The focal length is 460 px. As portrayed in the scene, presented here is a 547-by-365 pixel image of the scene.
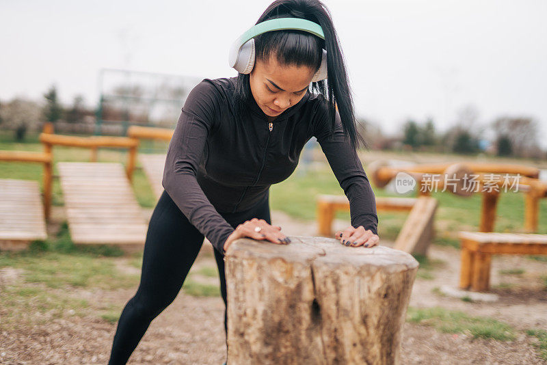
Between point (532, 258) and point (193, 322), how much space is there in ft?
14.5

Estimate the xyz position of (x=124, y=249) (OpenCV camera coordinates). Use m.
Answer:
(-1.63, 0.73, 5.06)

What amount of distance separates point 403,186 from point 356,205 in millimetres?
3733

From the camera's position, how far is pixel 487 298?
4.15 meters

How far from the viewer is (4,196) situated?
5457mm

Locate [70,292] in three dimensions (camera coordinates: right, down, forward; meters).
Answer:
(-1.63, 0.88, 3.69)

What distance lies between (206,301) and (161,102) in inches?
342

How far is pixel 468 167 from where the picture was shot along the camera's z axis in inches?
198

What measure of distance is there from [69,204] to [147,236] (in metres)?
4.01

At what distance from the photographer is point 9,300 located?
3316 mm

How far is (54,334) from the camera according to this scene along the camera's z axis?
9.43ft

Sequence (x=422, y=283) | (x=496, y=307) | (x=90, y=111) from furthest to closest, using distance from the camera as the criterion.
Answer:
(x=90, y=111) > (x=422, y=283) > (x=496, y=307)

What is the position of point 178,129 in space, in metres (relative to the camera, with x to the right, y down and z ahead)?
(-0.33, -0.18, 1.58)

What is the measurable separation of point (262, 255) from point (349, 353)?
0.40m

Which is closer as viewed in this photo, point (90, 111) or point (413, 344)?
point (413, 344)

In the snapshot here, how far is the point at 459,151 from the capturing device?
1959 centimetres

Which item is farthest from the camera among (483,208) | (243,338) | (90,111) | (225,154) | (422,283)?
(90,111)

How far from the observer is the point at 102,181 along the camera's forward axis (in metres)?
6.17

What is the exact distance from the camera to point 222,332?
3.30 metres

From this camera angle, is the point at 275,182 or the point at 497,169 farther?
the point at 497,169

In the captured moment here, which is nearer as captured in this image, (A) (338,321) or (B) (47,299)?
(A) (338,321)

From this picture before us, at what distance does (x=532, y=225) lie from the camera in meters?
6.92

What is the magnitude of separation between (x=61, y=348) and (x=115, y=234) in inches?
96.4
